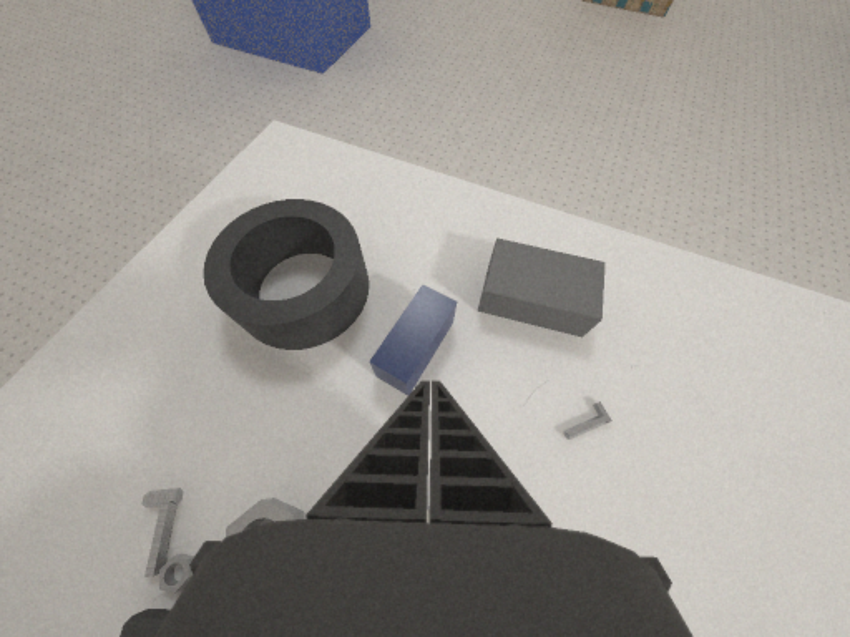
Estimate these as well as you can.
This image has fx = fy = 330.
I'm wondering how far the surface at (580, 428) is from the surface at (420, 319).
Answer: about 13.6 cm
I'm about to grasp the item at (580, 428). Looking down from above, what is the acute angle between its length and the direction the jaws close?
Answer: about 23 degrees
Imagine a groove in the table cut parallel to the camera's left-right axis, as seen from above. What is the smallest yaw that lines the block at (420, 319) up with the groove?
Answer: about 60 degrees
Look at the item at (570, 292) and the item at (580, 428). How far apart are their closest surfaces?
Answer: about 5.2 cm
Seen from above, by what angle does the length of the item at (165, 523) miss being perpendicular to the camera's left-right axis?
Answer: about 6 degrees
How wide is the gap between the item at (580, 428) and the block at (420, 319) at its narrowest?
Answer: about 10.8 cm
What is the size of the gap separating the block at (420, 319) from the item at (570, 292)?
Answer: about 2.3 cm
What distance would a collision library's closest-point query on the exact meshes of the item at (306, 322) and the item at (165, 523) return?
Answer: about 10.7 cm
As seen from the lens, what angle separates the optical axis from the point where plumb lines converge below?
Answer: about 26 degrees
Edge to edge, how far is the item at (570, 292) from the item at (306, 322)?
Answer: about 9.4 cm
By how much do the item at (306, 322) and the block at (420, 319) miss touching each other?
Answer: about 4.1 cm
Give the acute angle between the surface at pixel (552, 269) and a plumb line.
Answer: about 90 degrees
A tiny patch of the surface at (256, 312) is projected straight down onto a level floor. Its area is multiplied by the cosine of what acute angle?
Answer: about 0 degrees
